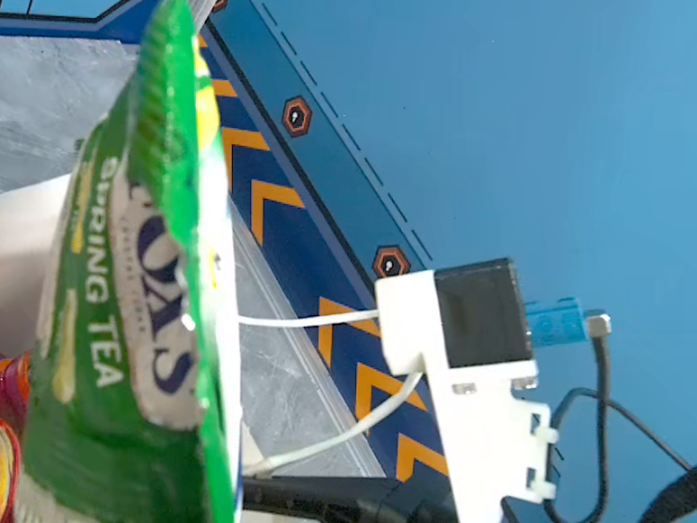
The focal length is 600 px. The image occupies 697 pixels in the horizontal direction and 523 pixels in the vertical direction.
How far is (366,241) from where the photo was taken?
68.2cm

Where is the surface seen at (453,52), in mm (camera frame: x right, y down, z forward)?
(92, -183, 585)

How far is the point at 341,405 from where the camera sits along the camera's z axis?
729 mm

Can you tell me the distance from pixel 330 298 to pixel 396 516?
0.525m

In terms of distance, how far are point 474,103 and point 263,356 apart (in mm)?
309

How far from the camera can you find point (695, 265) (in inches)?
20.17

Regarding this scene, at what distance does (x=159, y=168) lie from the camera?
0.081 meters

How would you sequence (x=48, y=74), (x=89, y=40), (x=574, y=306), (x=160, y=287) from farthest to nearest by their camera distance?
(x=89, y=40) → (x=48, y=74) → (x=574, y=306) → (x=160, y=287)

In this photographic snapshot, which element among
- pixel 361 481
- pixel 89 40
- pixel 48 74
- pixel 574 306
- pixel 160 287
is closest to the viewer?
pixel 160 287

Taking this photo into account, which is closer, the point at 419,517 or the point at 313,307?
the point at 419,517

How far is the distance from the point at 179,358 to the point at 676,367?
1.744 ft

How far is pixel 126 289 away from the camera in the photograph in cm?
8.4

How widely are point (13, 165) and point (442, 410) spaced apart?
0.507 meters

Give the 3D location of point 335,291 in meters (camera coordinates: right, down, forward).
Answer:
(-0.023, 0.032, 0.720)

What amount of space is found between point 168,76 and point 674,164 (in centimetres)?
50.1

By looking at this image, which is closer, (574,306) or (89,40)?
(574,306)

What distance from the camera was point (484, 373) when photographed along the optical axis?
0.672ft

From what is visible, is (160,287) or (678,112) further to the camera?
(678,112)

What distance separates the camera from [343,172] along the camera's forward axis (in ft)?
2.241

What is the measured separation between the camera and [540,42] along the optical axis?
0.540 meters

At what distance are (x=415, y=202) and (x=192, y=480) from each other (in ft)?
1.863

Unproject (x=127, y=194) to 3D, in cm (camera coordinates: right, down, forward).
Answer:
(-3.3, -0.9, 8.4)

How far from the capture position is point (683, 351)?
0.529 metres
